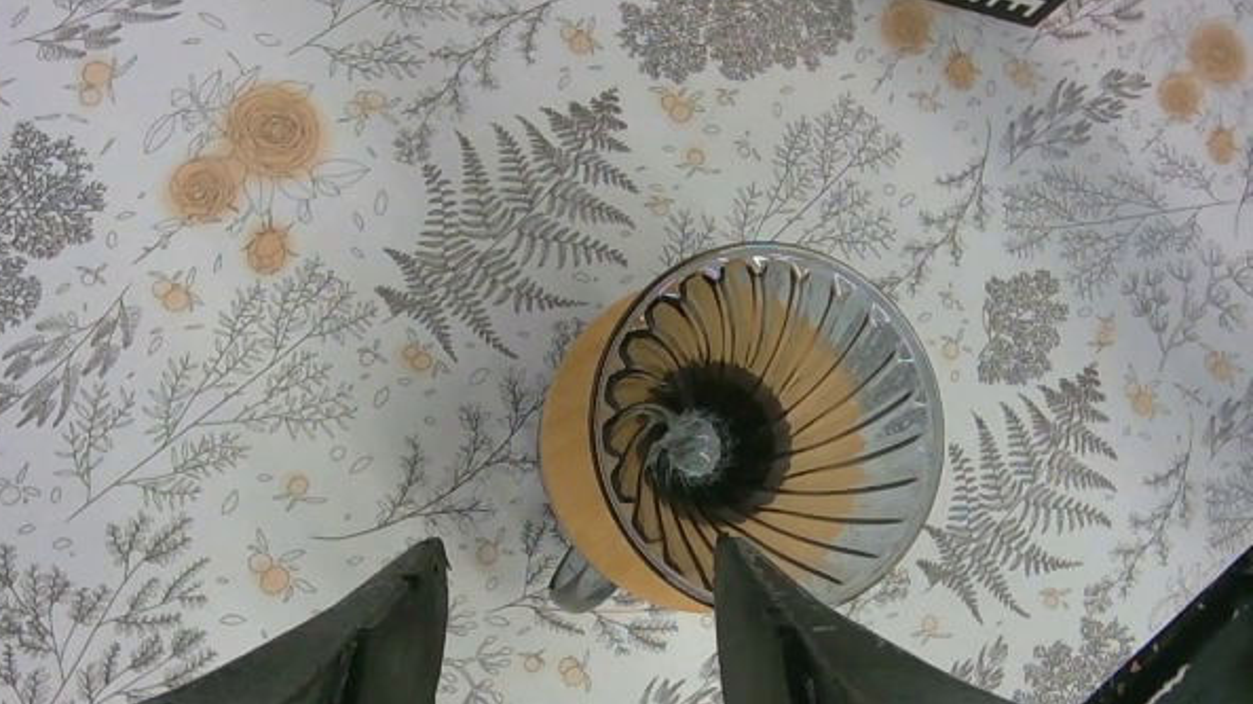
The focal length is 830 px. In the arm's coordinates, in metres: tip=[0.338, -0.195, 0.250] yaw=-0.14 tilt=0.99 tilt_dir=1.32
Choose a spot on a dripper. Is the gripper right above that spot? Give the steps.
Dripper: at (746, 442)
Going straight down, the gripper lands at: (499, 555)
Offset right in the image ~ 0.083 m
Offset up in the image ~ 0.041 m
Image right, in the arm's axes = (cos(yaw), sin(yaw)) = (cos(-0.14), sin(-0.14)) = (0.990, -0.140)
Image up, in the arm's axes = (-sin(yaw), cos(yaw)) = (0.140, 0.990)
Move = offset right * image right + offset up * image up = 0.083 * (0.990, -0.140) + 0.041 * (0.140, 0.990) = (0.088, 0.029) m
Goal = tip + move = (0.338, -0.195) + (0.088, 0.029) = (0.426, -0.166) m
Length of the move = sqrt(0.088**2 + 0.029**2) = 0.093 m
Lined up (within 0.02 m)? 0.093 >= 0.02, so no
